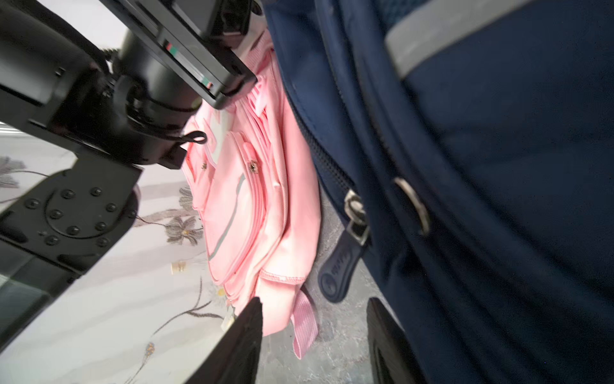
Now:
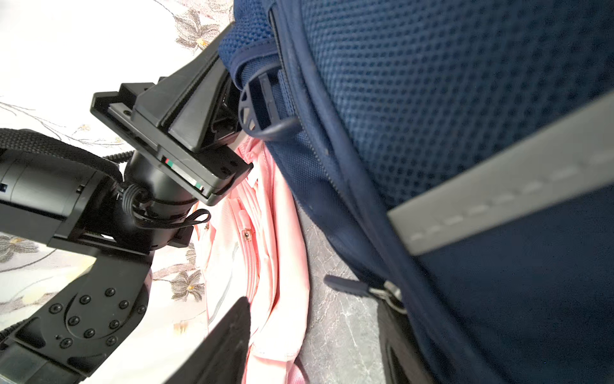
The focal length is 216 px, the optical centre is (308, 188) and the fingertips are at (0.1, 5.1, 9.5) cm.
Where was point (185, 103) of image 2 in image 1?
out of view
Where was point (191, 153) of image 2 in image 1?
[199, 38]
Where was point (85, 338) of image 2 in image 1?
[71, 236]
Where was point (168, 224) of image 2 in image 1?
[163, 135]
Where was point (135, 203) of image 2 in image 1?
[129, 98]
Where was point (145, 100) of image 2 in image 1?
out of view
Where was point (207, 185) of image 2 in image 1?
[216, 81]
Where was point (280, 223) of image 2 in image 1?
[291, 152]
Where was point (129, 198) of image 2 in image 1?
[122, 91]
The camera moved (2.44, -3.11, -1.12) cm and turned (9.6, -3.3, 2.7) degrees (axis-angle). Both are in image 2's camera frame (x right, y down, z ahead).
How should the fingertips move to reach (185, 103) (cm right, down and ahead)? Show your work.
Same point in image 1: out of view, so can't triangulate
Depth by eye ≈ 13.8 cm
Right of the camera ≈ -7.9 cm
Down from the camera ≈ -5.1 cm
Offset = (right, down, depth) - fingertips = (-7.9, -5.1, 13.8) - (0.1, 5.1, 9.5) = (-8.0, -10.2, 4.3) cm
If I closed now, would that point be between the fingertips? no
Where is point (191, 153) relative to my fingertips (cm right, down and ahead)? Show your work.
Same point in image 1: (199, 38)
Lens distortion: small, but non-square pixels can throw off triangulation
Depth by eye ≈ 14.1 cm
Right of the camera = (x - centre x) · depth / focal length = (191 - 308) · 14.1 / 216 = -7.6 cm
Down from the camera = (y - centre y) · depth / focal length = (153 - 188) · 14.1 / 216 = -2.3 cm
Offset = (right, down, depth) - fingertips = (-7.6, -2.3, 14.1) - (0.1, 5.1, 9.5) = (-7.7, -7.4, 4.6) cm
If I closed now, would that point be between the fingertips? no
